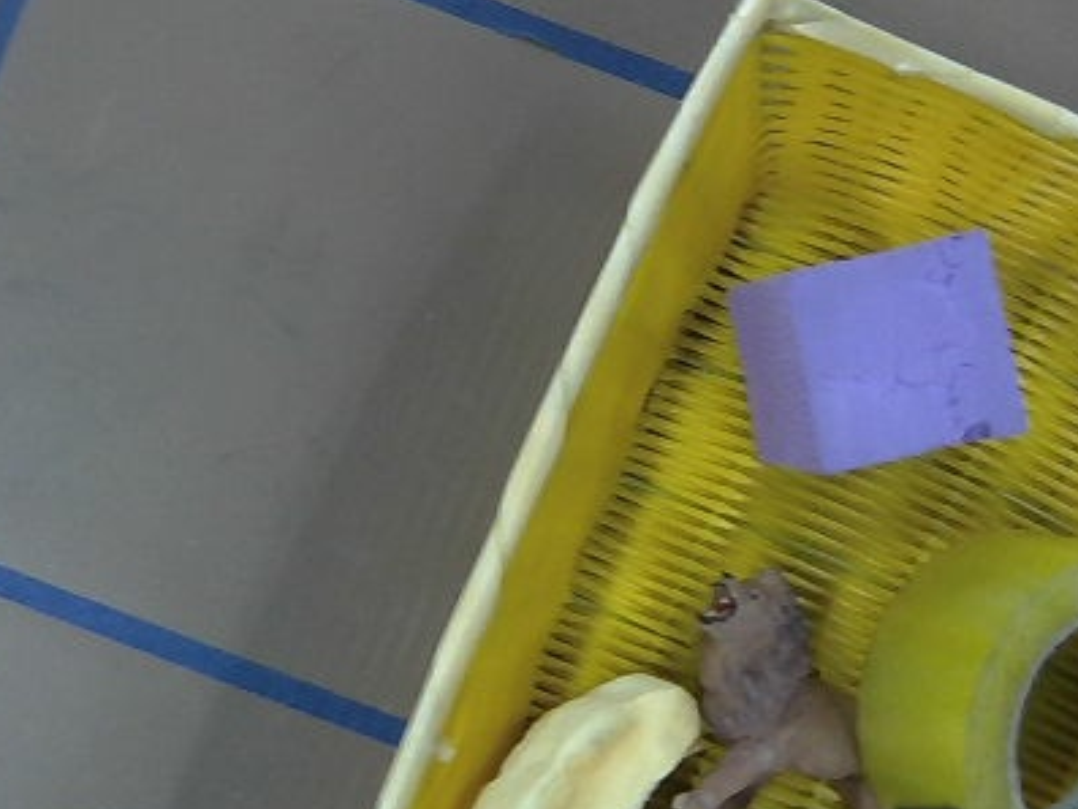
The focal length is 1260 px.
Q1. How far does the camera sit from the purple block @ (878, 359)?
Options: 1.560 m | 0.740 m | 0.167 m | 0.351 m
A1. 0.351 m

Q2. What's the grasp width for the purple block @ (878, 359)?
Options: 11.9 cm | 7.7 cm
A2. 7.7 cm

